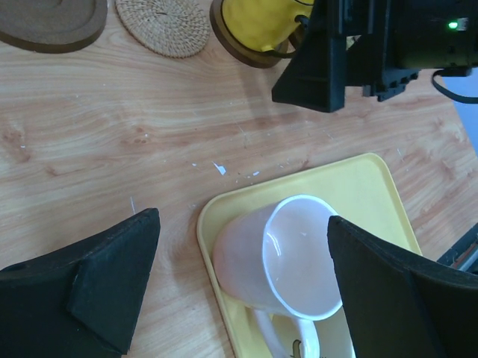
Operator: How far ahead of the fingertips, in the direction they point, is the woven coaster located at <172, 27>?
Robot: around 23.4cm
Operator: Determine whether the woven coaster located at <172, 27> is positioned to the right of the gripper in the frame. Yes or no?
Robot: no
